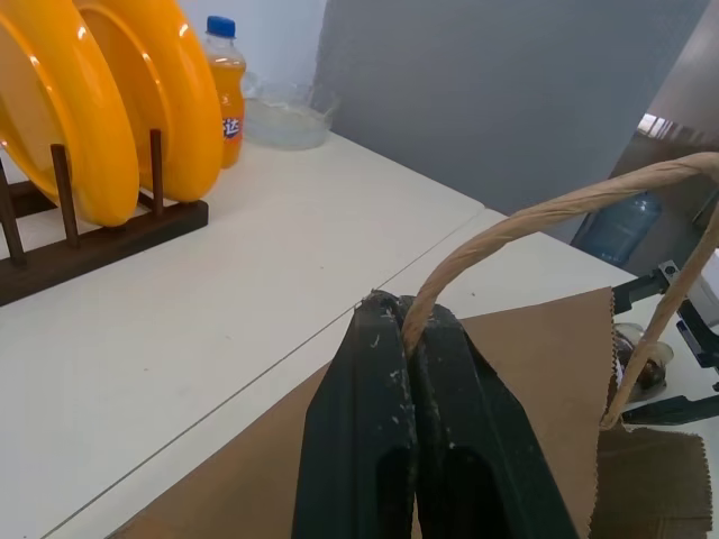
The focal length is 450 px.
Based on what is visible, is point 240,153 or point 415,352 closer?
point 415,352

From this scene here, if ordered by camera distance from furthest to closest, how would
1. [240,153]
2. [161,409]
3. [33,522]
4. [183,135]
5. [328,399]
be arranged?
1. [240,153]
2. [183,135]
3. [161,409]
4. [33,522]
5. [328,399]

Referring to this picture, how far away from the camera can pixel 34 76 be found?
0.854ft

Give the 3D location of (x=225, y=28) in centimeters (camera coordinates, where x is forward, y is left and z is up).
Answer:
(41.7, 12.7, 23.3)

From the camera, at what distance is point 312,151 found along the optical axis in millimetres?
626

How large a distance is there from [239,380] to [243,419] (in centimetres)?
3.0

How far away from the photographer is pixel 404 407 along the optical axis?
0.200ft

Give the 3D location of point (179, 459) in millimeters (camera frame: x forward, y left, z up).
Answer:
(235, 96, -100)

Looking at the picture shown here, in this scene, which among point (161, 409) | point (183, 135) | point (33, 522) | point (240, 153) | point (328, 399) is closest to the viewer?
point (328, 399)

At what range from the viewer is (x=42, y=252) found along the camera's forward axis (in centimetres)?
31.9

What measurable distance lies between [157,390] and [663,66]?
0.790 meters

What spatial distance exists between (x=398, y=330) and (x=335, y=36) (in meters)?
0.794

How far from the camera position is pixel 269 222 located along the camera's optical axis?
1.457ft

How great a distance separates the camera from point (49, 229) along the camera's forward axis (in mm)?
352

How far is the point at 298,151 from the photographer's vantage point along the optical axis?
0.615 m

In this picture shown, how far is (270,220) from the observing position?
44.9cm

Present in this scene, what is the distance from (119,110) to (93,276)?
0.131 m

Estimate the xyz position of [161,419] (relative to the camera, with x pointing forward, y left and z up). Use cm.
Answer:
(25.2, 11.3, -8.4)

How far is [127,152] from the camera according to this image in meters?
0.288

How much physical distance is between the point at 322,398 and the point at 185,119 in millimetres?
318

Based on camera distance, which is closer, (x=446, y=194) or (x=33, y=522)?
(x=33, y=522)

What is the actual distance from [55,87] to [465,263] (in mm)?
292

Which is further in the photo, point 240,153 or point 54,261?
point 240,153
